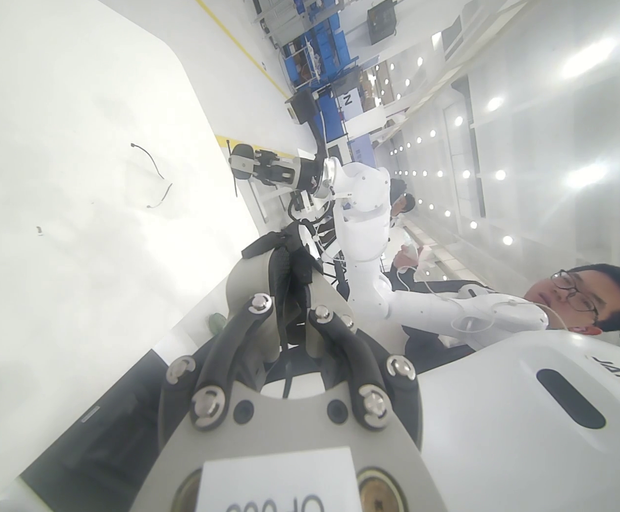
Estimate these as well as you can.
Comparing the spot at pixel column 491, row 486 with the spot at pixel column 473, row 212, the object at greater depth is the spot at pixel column 473, row 212.
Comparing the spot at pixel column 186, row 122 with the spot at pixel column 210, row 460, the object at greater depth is the spot at pixel column 186, row 122.
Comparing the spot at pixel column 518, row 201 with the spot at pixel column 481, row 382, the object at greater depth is the spot at pixel column 518, row 201.
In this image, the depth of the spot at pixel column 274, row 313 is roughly 98 millimetres.
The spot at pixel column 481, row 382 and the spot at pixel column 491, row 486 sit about 116 millimetres from each other.
